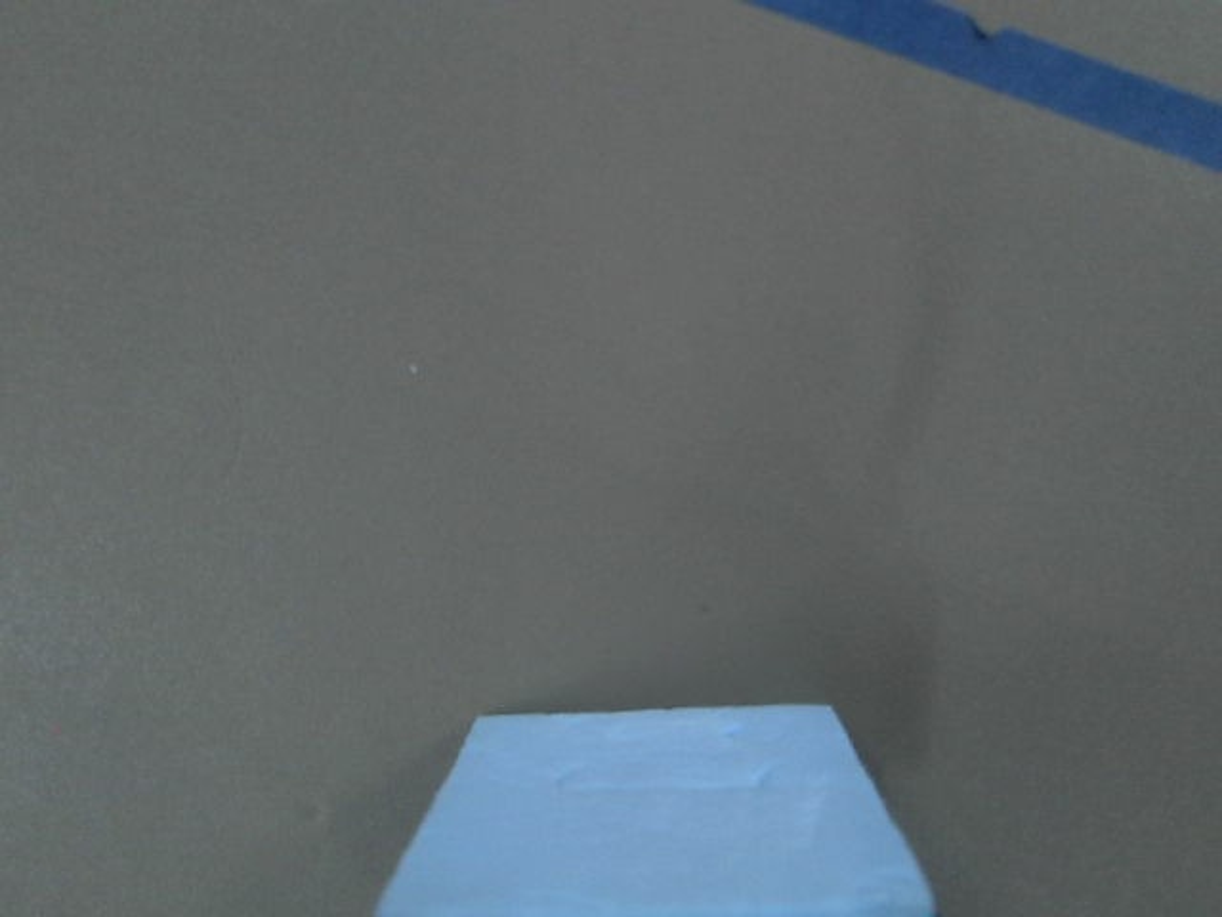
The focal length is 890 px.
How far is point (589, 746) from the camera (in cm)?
14.0
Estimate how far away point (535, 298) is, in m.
0.152
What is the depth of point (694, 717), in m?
0.150
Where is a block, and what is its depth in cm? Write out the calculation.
Pixel: (701, 810)
Edges: (430, 810), (884, 810)
Apparent span = 884 - 430 = 454 px
True span: about 6.0 cm
Depth = focal length * true span / apparent span = 890 * 6.0 / 454 = 11.8 cm
